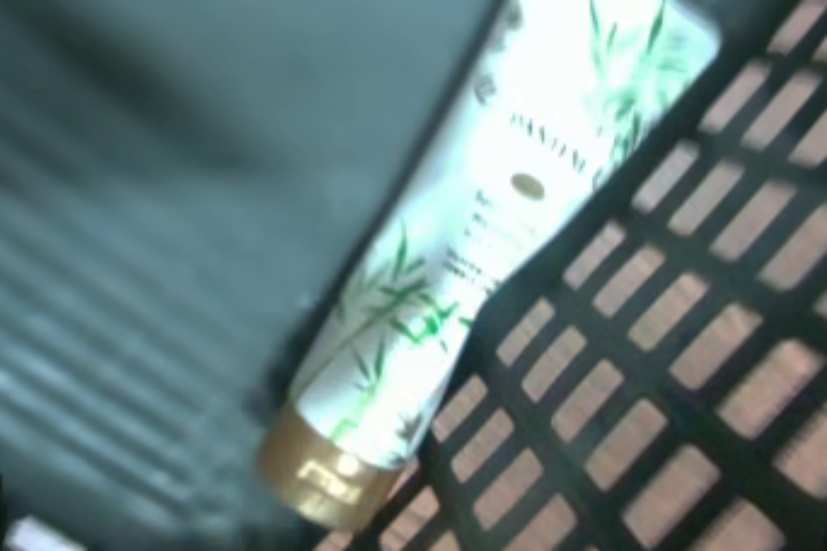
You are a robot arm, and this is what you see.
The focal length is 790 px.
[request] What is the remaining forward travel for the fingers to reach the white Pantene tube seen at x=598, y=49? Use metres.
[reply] Approximately 0.188 metres.
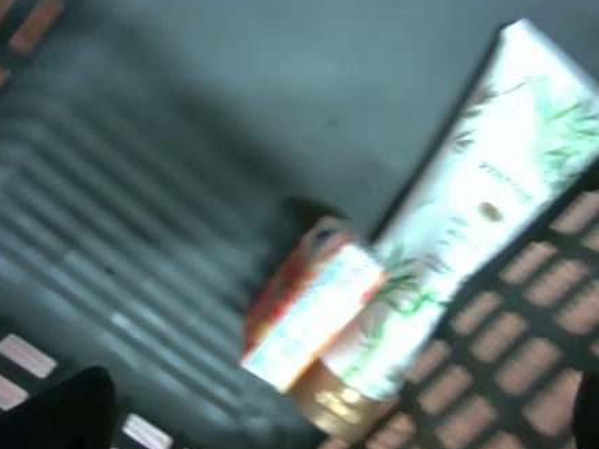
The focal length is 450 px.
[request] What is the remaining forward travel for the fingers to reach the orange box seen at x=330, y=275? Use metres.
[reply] Approximately 0.090 metres.
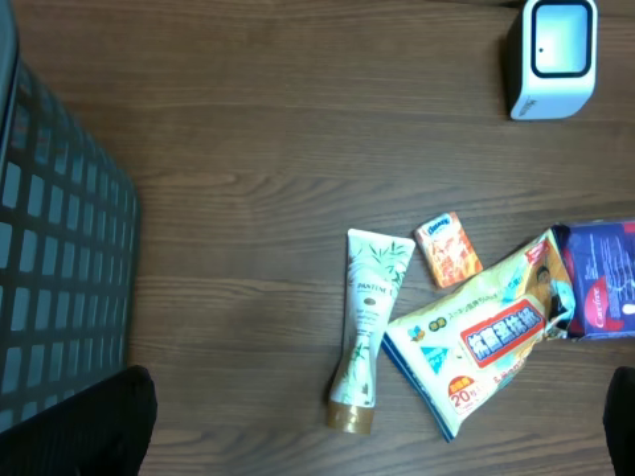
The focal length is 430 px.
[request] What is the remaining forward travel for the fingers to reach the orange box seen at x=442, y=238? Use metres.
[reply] Approximately 0.364 metres.
